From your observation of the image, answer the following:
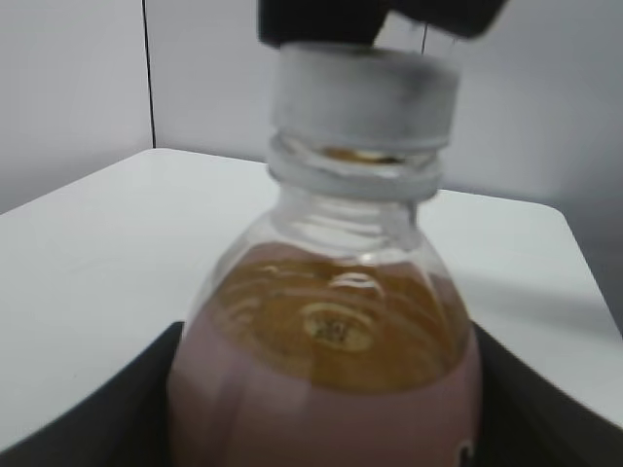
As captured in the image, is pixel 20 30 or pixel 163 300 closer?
pixel 163 300

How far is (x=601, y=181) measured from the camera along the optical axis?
2.026ft

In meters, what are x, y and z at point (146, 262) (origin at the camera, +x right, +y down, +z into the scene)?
(-0.152, 0.042, 0.444)

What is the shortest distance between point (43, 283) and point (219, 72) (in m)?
0.41

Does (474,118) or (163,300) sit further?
(474,118)

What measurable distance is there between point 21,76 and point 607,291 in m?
0.79

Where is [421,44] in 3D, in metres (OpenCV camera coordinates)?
(0.139, -0.220, 0.611)

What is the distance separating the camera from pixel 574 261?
494 millimetres

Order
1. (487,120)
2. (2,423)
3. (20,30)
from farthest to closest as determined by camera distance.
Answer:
1. (487,120)
2. (20,30)
3. (2,423)

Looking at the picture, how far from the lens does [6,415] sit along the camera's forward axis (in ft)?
0.91

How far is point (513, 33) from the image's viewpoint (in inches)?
22.82

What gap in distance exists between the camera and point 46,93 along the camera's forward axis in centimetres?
59.5

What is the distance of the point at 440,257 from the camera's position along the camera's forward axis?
1.574 feet

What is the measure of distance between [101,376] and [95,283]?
0.12 metres

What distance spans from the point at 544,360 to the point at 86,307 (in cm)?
34.8

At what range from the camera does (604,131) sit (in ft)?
1.96

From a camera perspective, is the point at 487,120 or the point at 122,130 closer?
the point at 487,120

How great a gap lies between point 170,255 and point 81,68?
1.102 ft

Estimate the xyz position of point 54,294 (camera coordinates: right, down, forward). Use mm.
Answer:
(-207, 62, 390)

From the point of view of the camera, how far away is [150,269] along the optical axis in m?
0.43

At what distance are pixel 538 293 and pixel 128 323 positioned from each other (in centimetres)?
35.1

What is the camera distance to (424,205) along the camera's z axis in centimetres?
60.3

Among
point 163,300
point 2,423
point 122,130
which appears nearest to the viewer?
point 2,423
